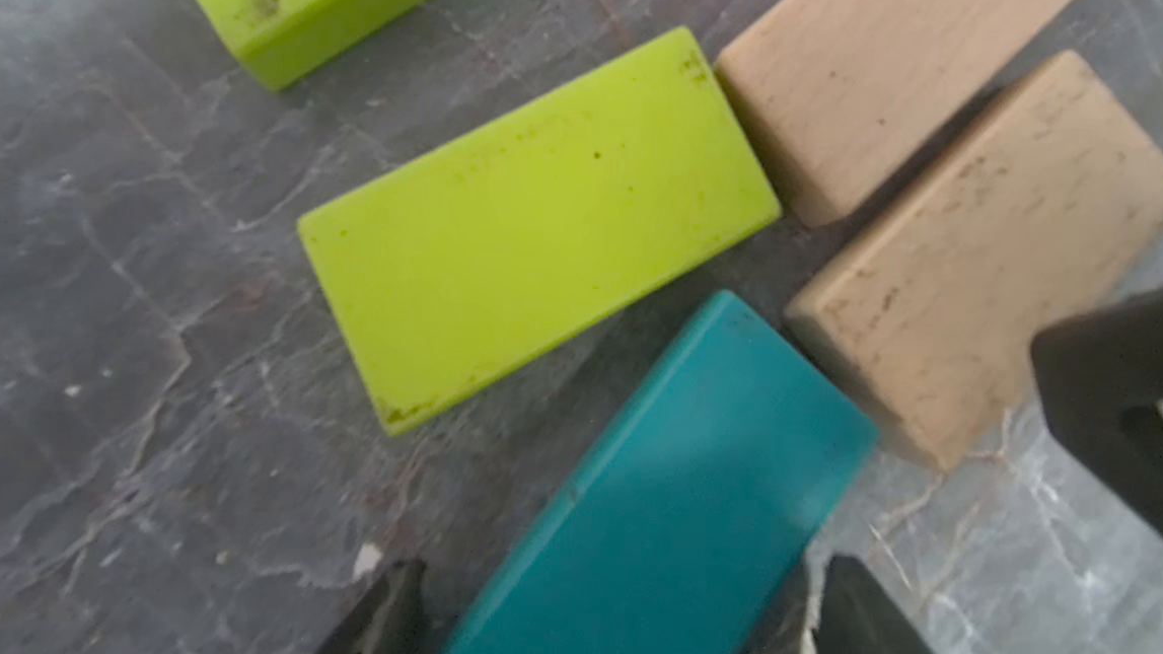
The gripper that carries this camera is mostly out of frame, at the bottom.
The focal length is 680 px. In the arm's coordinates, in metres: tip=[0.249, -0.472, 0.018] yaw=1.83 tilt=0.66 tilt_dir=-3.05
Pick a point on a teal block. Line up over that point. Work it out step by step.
Teal block: at (674, 516)
Spot straight below the gripper: (617, 614)
Error right in the picture ≈ 0.007 m
Error up in the picture ≈ 0.014 m
Picture right, in the arm's axes = (cos(yaw), sin(yaw)) = (cos(1.83), sin(1.83)) = (-0.256, 0.967)
Picture up, in the arm's axes = (-sin(yaw), cos(yaw)) = (-0.967, -0.256)
Move = error right × picture right + error up × picture up = 0.007 × (-0.256, 0.967) + 0.014 × (-0.967, -0.256) = (-0.015, 0.003) m
Target = tip + move = (0.249, -0.472) + (-0.015, 0.003) = (0.234, -0.469) m
Length of the move = √((-0.015)² + 0.003²) = 0.015 m
Already lined up (within 0.02 m)? 0.015 < 0.02, so yes
